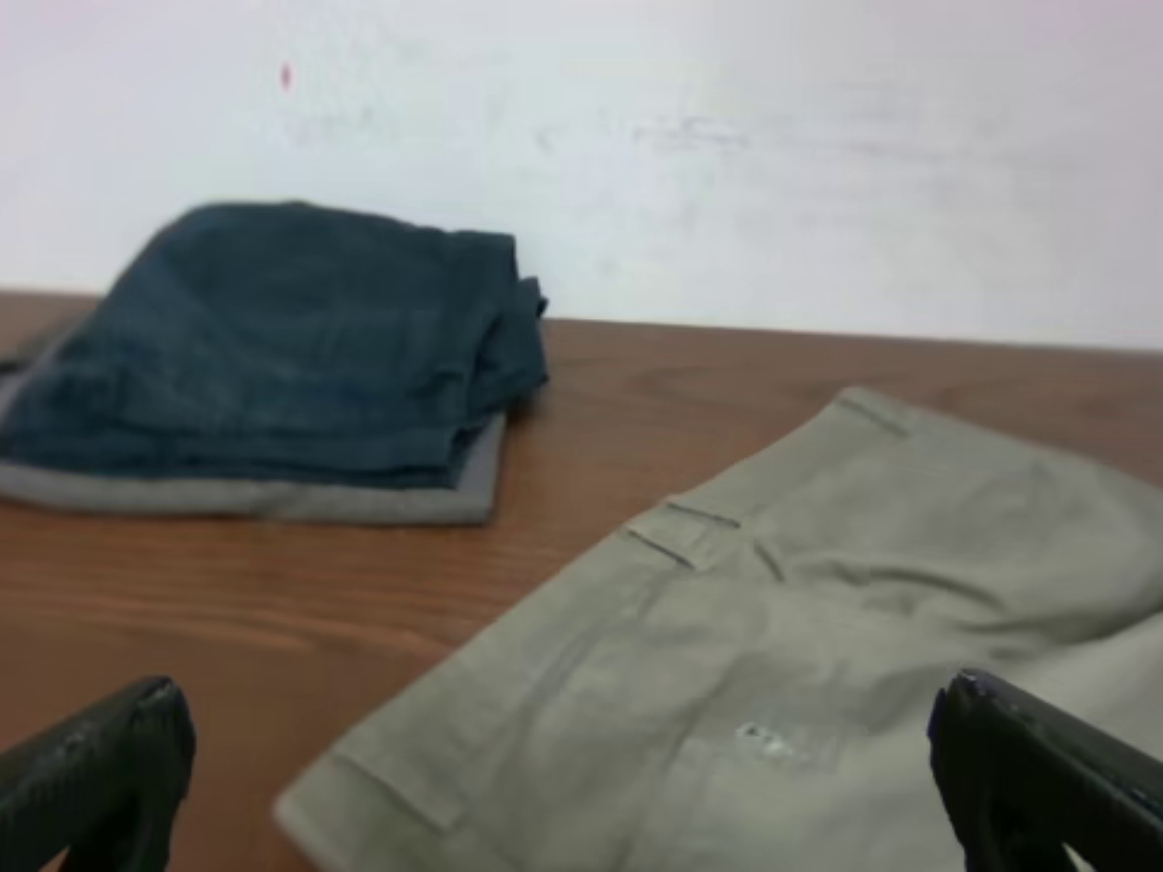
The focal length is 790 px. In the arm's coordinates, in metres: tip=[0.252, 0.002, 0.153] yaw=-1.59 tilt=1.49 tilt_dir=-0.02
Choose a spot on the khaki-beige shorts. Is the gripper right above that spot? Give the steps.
Khaki-beige shorts: at (589, 698)
Going straight down, the gripper lands: below the image
Offset right in the image ≈ 0.022 m
Offset up in the image ≈ 0.136 m
Image right, in the arm's axes = (cos(yaw), sin(yaw)) = (cos(-1.59), sin(-1.59)) = (-0.019, -1.000)
Image up, in the arm's axes = (-sin(yaw), cos(yaw)) = (1.000, -0.019)
Move = offset right × image right + offset up × image up = 0.022 × (-0.019, -1.000) + 0.136 × (1.000, -0.019) = (0.136, -0.025) m
Target = tip + move = (0.252, 0.002) + (0.136, -0.025) = (0.388, -0.023) m
Distance to move = √(0.136² + (-0.025)²) = 0.138 m
Lined up (within 0.02 m)? 0.138 ≥ 0.02, so no
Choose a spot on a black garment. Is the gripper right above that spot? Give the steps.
Black garment: at (304, 350)
Going straight down, the gripper lands: below the image
Offset right in the image ≈ -0.140 m
Offset up in the image ≈ 0.342 m
Image right, in the arm's axes = (cos(yaw), sin(yaw)) = (cos(-1.59), sin(-1.59)) = (-0.019, -1.000)
Image up, in the arm's axes = (-sin(yaw), cos(yaw)) = (1.000, -0.019)
Move = offset right × image right + offset up × image up = -0.140 × (-0.019, -1.000) + 0.342 × (1.000, -0.019) = (0.345, 0.134) m
Target = tip + move = (0.252, 0.002) + (0.345, 0.134) = (0.597, 0.136) m
Distance to move = √(0.345² + 0.134²) = 0.370 m
Lined up (within 0.02 m)? 0.370 ≥ 0.02, so no
